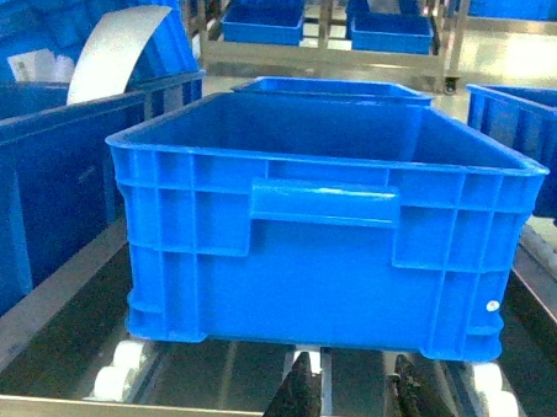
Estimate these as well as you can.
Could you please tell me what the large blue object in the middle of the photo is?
It is a blue plastic storage bin.

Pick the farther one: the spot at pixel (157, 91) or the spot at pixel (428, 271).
The spot at pixel (157, 91), by depth.

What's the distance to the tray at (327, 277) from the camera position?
About 14.5 inches from the camera.

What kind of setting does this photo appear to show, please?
A conveyor or rack area

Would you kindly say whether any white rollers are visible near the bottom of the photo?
Yes, there are white rollers near the bottom of the photo.

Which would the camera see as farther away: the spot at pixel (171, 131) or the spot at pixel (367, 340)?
That's the spot at pixel (171, 131).

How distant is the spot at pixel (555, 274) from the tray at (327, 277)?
Straight line: 13.9 inches.

